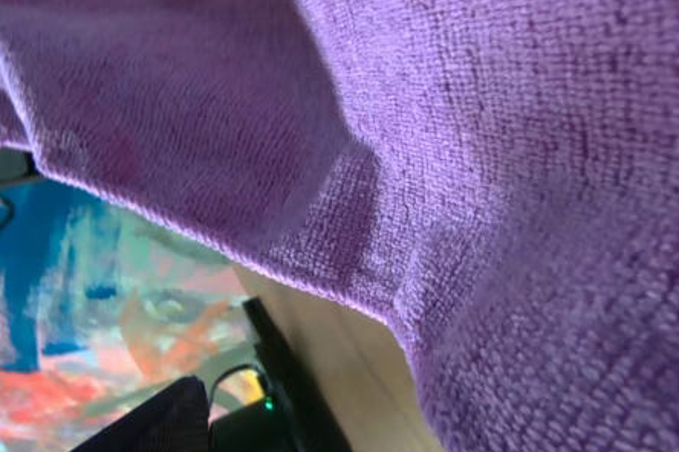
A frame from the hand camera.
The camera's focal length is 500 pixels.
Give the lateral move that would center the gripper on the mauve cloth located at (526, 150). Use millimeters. 25 mm right
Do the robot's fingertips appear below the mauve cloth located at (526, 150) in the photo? yes
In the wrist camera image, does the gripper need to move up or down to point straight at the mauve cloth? up
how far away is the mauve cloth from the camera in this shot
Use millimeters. 81 mm
